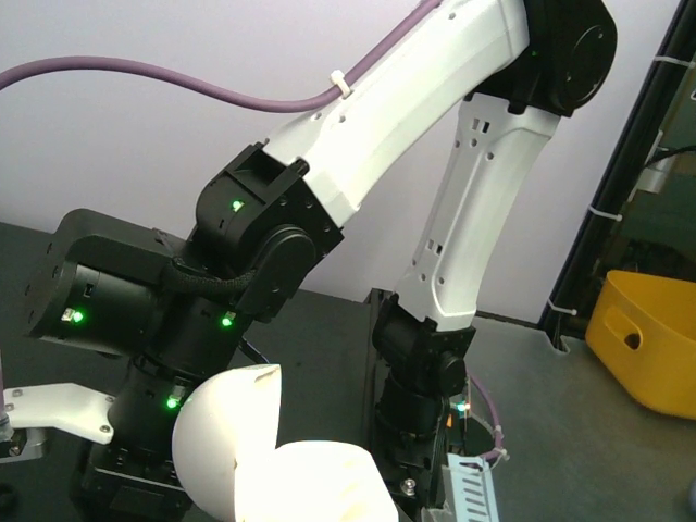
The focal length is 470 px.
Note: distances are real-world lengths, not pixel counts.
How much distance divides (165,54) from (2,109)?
29.5cm

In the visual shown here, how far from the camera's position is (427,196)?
0.734 m

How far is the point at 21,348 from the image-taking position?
0.493 meters

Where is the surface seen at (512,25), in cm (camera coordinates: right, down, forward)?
(10.2, -14.7, 30.2)

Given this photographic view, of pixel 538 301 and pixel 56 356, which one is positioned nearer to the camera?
pixel 56 356

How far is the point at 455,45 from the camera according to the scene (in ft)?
0.955

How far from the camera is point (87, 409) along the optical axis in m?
0.274

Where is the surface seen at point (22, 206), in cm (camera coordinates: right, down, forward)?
(-56.4, -9.5, 77.9)

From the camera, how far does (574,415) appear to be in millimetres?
603

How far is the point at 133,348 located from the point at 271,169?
0.128 meters

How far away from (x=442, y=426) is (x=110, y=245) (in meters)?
0.374

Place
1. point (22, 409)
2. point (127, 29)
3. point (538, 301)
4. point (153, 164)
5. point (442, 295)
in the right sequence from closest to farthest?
point (22, 409) < point (442, 295) < point (127, 29) < point (153, 164) < point (538, 301)

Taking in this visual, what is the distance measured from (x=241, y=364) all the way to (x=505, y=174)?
361mm

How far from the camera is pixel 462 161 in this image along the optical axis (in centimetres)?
38.3

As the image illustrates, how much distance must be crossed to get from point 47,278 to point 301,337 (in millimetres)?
425

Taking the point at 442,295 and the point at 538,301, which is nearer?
the point at 442,295

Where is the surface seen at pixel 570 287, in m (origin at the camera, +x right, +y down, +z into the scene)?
(0.343, 0.042, 0.754)

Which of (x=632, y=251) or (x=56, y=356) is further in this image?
(x=632, y=251)

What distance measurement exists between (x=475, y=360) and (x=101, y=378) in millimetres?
476

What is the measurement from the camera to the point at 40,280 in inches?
9.10

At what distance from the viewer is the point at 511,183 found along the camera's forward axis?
38.2 centimetres

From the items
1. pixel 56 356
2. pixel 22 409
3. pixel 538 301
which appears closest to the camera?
pixel 22 409

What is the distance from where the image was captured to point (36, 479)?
36.4cm
